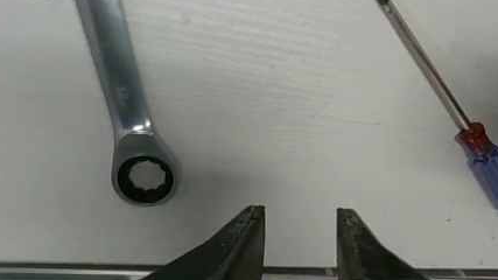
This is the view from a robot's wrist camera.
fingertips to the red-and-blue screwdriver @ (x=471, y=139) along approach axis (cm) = 9.6
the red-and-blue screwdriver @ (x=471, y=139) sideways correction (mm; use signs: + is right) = 93
